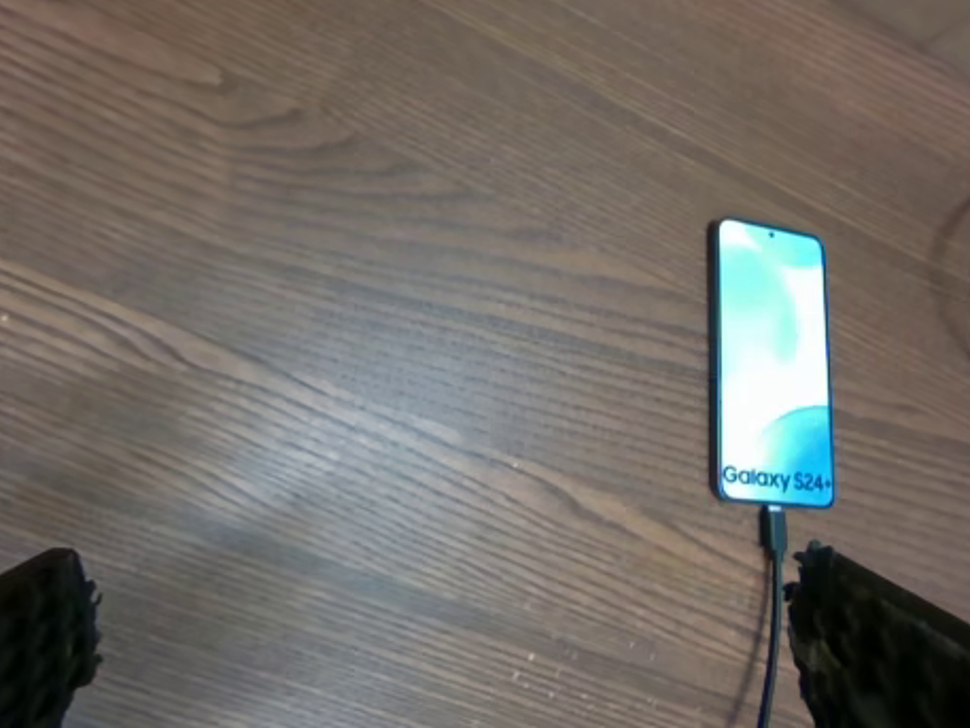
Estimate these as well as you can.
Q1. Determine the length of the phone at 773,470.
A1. 6.1 in

